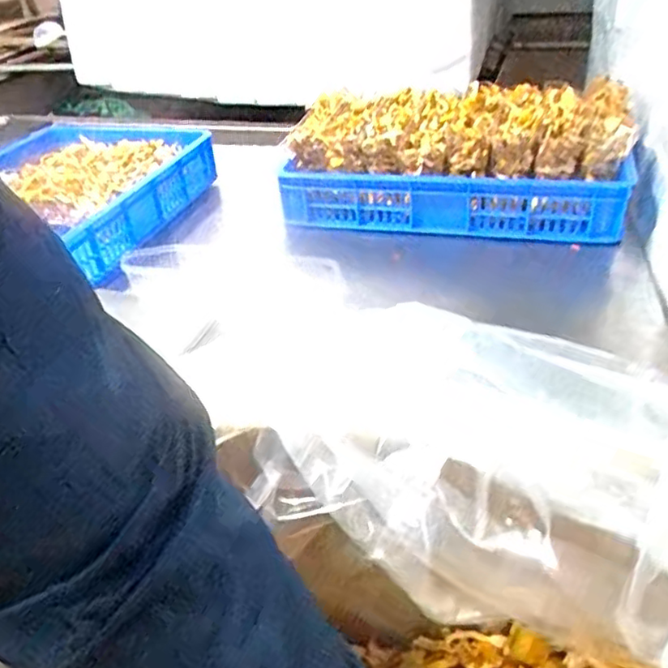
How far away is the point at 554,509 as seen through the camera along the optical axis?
33.8cm

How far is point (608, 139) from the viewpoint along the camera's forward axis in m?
1.069

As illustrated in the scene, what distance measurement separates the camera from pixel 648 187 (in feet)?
3.440

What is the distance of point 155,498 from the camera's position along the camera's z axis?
23.5 cm

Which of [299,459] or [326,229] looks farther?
[326,229]

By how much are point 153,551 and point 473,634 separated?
358 millimetres

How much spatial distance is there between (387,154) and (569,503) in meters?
0.848

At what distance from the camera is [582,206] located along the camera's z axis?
994 mm

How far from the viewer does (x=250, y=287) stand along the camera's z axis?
1.308 metres

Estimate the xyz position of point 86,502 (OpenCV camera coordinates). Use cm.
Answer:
(-8.9, 6.1, 22.4)

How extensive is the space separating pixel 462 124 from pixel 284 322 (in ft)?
1.713

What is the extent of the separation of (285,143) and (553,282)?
0.540 m

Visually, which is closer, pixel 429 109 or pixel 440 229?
pixel 440 229

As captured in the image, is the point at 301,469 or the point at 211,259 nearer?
the point at 301,469

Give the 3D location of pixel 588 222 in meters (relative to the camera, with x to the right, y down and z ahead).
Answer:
(0.411, -0.180, 1.006)

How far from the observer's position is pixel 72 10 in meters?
1.912

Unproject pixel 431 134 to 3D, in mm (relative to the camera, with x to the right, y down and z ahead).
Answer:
(173, -354, 1102)

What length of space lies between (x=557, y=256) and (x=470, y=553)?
2.524 ft

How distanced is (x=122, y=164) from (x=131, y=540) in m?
1.195

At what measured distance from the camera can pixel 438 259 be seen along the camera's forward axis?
110.8cm

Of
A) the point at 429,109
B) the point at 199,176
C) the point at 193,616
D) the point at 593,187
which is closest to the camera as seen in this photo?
the point at 193,616

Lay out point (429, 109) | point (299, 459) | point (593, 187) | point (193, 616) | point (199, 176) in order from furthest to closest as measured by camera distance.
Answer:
1. point (199, 176)
2. point (429, 109)
3. point (593, 187)
4. point (299, 459)
5. point (193, 616)

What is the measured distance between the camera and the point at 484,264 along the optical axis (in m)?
1.097
